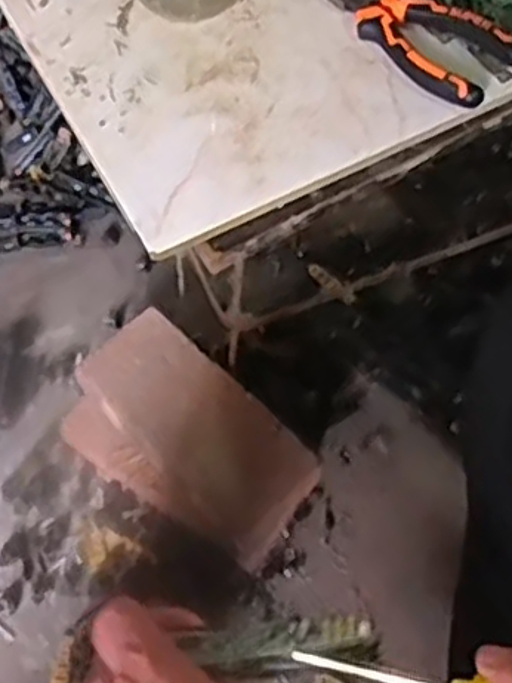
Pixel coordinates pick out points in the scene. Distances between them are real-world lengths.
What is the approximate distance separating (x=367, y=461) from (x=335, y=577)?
11.4 cm

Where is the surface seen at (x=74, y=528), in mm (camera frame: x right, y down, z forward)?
(-168, 172, 827)

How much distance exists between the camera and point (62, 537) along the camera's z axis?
82.4cm

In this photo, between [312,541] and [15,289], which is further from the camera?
[15,289]

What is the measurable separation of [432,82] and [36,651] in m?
0.572

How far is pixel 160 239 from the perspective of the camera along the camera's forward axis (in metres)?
0.461

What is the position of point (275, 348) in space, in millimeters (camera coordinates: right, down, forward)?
(20, 7, 920)

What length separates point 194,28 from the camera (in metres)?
0.534

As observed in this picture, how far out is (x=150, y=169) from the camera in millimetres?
479

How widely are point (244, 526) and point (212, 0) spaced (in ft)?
1.397

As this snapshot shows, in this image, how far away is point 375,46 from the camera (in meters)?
0.526

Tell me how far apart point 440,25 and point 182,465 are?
1.358 feet

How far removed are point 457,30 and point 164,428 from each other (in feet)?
1.357

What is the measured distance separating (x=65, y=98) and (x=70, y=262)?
46.4cm

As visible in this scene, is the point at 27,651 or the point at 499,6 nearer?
the point at 499,6

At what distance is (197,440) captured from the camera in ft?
2.518

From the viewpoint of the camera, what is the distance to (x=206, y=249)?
473 millimetres

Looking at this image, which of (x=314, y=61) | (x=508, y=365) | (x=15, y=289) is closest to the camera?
(x=508, y=365)

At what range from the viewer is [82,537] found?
823 millimetres

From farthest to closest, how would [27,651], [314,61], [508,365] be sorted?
[27,651]
[314,61]
[508,365]

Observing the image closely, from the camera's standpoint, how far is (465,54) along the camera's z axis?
533 mm

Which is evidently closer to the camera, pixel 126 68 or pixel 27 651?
pixel 126 68

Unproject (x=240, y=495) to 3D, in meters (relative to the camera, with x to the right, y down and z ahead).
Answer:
(-0.014, 0.127, 0.748)
